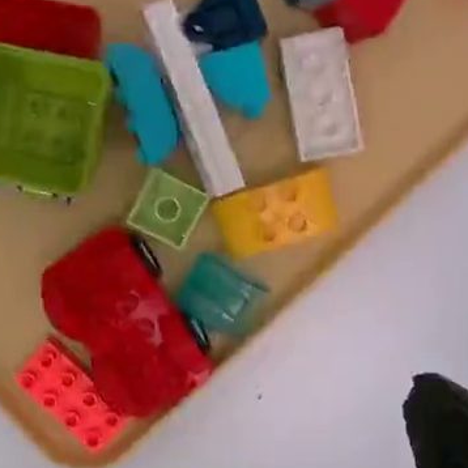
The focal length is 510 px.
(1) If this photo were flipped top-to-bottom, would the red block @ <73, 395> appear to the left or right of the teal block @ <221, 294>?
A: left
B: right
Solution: A
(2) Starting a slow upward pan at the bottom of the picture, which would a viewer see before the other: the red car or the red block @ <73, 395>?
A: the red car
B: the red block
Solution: B
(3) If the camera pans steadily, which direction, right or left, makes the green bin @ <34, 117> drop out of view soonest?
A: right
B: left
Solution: A
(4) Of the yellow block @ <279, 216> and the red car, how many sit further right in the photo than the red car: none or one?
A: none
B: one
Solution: B
